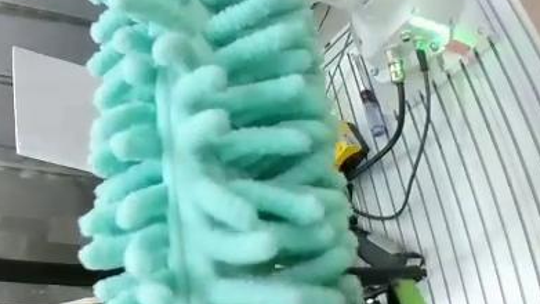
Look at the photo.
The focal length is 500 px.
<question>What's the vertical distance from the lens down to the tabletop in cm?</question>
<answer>62.8</answer>
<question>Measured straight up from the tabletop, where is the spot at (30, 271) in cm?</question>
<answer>56.3</answer>
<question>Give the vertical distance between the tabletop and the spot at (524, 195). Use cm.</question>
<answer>0.0</answer>
